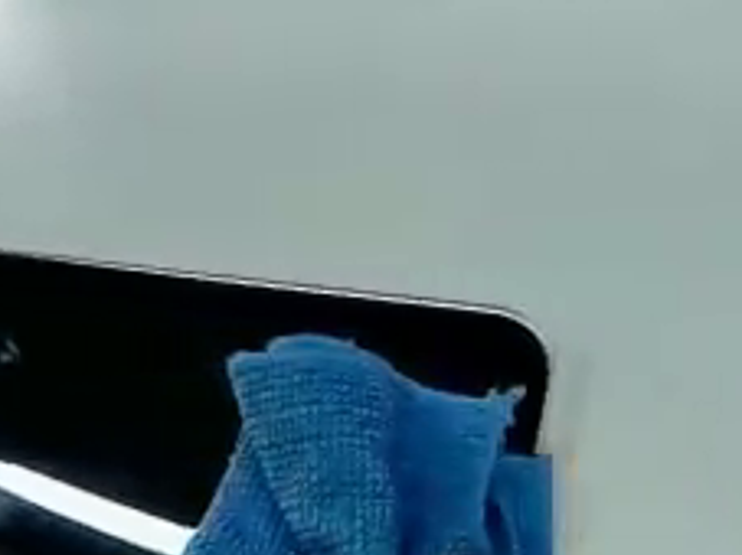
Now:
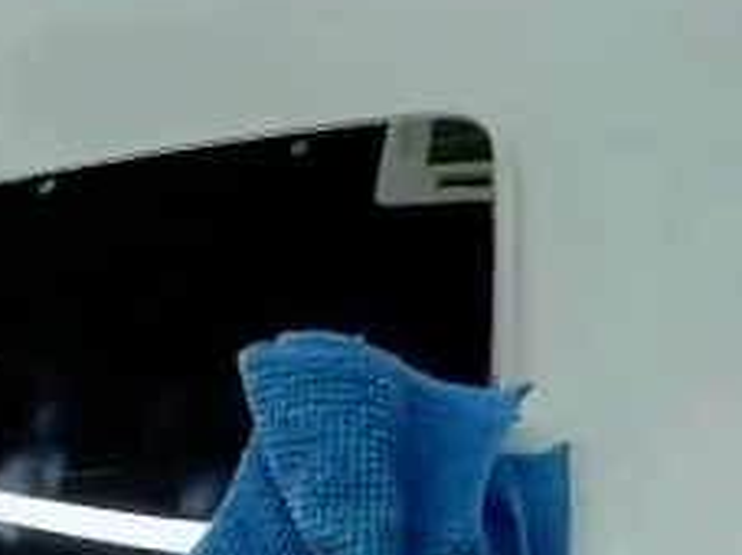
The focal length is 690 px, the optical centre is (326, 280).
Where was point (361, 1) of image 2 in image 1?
[445, 103]
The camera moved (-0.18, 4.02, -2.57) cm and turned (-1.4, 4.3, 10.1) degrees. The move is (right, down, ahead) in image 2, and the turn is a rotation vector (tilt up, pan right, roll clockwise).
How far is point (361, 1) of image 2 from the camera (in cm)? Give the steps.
In image 1: (445, 103)
Lens distortion: too large to triangulate
Depth ~ 26.7 cm
